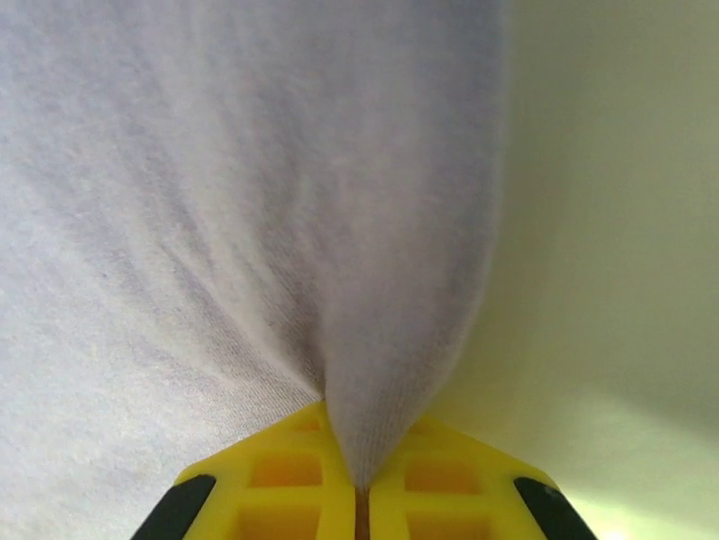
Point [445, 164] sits 0.07 m from the camera.
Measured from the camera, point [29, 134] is 0.09 m away.
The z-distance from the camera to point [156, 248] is 0.09 m.
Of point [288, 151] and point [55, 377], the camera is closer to point [288, 151].
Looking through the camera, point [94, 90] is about 0.08 m away.
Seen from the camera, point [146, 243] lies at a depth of 0.09 m.
